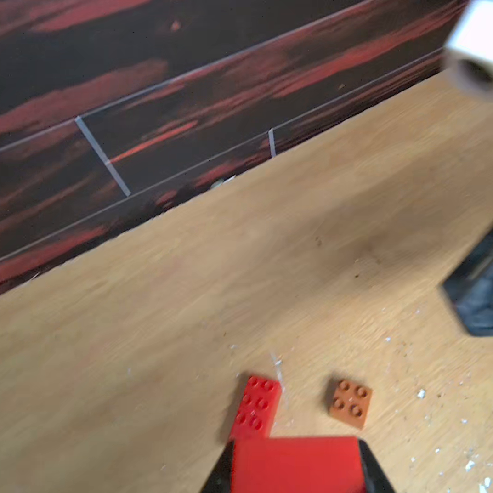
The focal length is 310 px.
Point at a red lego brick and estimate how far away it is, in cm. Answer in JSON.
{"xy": [254, 420], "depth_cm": 27.4}
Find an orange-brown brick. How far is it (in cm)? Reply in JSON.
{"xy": [352, 399], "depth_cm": 27.4}
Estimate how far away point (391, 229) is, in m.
0.396
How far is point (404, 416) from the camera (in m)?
0.281
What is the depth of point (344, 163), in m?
0.472
